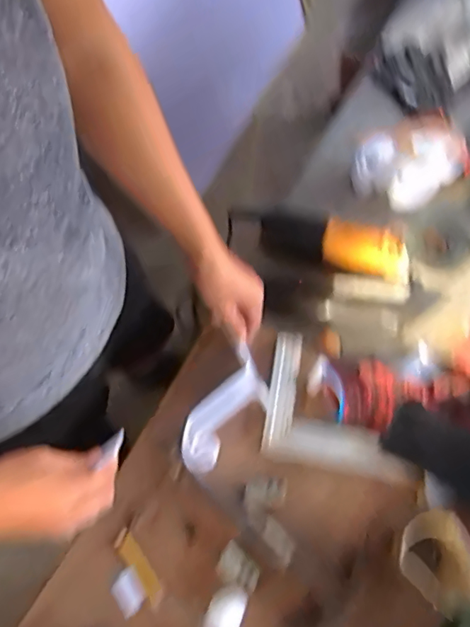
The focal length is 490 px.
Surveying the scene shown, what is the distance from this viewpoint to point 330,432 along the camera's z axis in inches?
24.84

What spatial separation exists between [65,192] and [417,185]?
19.57 inches

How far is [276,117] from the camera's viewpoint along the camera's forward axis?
1.713 m

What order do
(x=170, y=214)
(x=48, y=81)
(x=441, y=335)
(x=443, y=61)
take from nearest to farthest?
(x=48, y=81)
(x=170, y=214)
(x=441, y=335)
(x=443, y=61)

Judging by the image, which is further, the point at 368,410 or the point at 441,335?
the point at 441,335

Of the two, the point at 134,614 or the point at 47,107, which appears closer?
the point at 47,107

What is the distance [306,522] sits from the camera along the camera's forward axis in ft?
1.958

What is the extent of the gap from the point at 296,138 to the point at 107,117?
1.284 m

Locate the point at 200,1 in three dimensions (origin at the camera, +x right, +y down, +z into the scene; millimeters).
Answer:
(-110, -998, 1575)

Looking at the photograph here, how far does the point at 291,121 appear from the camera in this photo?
1.704m

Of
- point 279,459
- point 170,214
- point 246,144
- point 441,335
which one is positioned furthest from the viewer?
point 246,144

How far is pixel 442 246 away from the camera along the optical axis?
64.7 cm

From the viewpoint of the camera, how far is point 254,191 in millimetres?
1670

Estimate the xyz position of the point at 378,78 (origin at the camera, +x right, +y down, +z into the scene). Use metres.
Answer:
(0.239, -0.392, 0.821)

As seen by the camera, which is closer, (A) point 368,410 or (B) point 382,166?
(A) point 368,410

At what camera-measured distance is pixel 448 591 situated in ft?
1.675

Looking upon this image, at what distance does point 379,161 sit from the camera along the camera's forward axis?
2.471 ft

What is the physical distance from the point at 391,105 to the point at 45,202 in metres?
0.647

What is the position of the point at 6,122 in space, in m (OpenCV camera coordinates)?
(-0.138, -0.115, 0.297)

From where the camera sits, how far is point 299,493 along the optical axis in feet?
2.005

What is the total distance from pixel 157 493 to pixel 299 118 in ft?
4.711

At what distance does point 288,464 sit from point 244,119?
1.338 metres

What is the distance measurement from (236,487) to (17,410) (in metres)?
0.274
